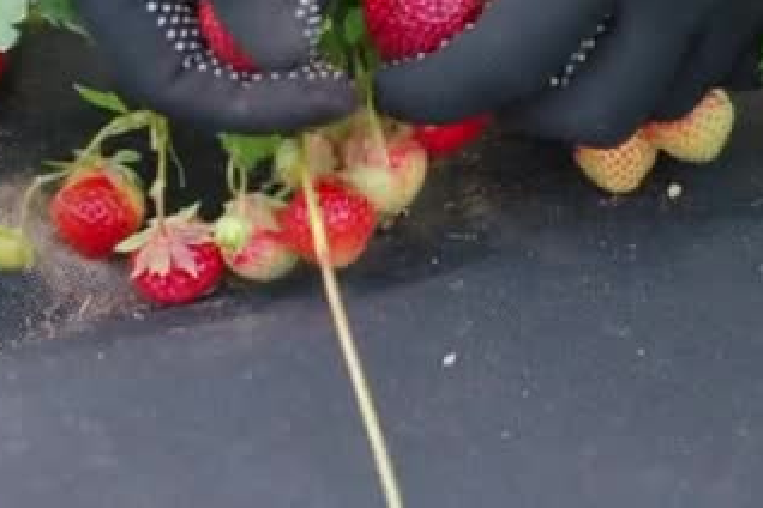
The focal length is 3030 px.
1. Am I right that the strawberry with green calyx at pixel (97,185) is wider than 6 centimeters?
no
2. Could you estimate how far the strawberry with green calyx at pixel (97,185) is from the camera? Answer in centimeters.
Approximately 76.4 centimeters.
